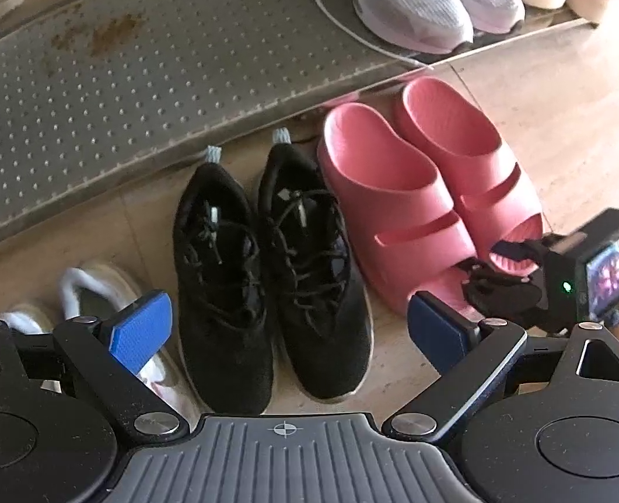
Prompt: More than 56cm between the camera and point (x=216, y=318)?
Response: No

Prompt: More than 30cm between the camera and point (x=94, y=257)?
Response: Yes

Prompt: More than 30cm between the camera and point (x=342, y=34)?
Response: Yes

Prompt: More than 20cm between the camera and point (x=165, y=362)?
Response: Yes

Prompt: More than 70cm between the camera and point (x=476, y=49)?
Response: No

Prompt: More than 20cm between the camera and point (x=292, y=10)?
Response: Yes

